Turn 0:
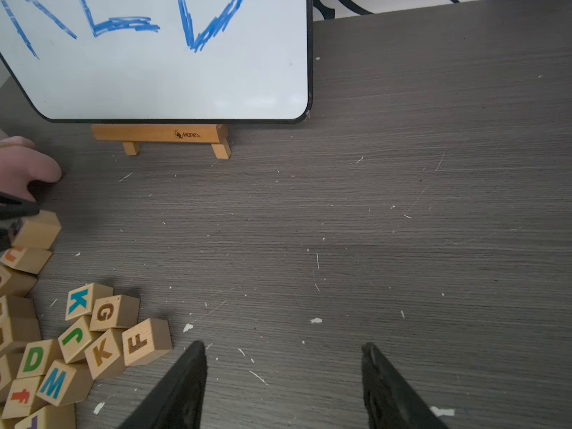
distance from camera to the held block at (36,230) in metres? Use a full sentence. The held block at (36,230) lies at roughly 0.273 m from the camera.
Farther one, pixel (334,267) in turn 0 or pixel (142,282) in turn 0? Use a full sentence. Given pixel (334,267) in turn 0 and pixel (142,282) in turn 0, the farther one from the lens is pixel (142,282) in turn 0.
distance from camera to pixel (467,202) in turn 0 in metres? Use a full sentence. The estimated depth of pixel (467,202) in turn 0 from the camera is 0.253 m.
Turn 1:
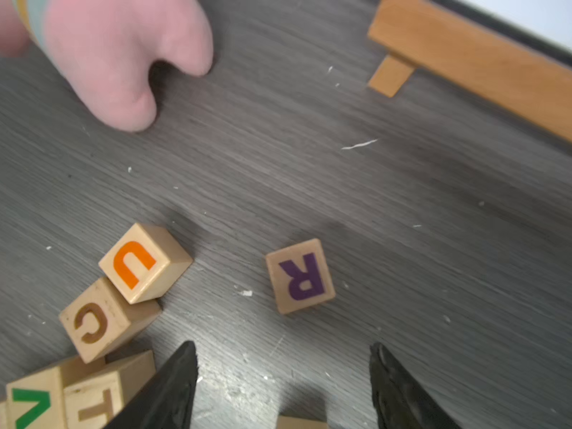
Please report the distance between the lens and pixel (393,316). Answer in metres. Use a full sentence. The range from the camera to pixel (393,316) is 0.140 m.
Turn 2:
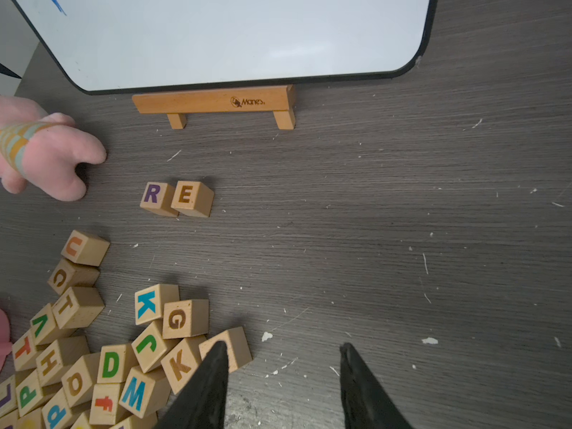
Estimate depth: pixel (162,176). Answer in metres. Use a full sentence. The depth at pixel (162,176) is 0.323 m.
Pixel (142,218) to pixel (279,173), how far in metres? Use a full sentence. The distance from pixel (142,218) to pixel (279,173) is 0.187 m.
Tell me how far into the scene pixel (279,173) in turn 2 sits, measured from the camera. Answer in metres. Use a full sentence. Pixel (279,173) in turn 2 is at a depth of 0.270 m.
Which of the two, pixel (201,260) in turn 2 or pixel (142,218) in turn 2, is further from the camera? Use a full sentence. Seen from the camera, of pixel (201,260) in turn 2 and pixel (142,218) in turn 2 the further one is pixel (142,218) in turn 2.
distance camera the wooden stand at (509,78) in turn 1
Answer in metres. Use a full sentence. The camera sees the wooden stand at (509,78) in turn 1 at a depth of 0.103 m.
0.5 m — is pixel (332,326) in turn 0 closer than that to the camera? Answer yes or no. yes
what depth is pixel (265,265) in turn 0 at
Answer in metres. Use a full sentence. Seen from the camera, pixel (265,265) in turn 0 lies at a depth of 0.270 m.
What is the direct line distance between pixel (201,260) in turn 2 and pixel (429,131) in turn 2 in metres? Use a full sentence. Measured point to point, pixel (201,260) in turn 2 and pixel (429,131) in turn 2 are 0.266 m apart.
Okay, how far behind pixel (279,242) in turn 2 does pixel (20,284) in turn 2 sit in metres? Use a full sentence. Relative to the camera, pixel (20,284) in turn 2 is deeper than pixel (279,242) in turn 2 by 0.099 m.
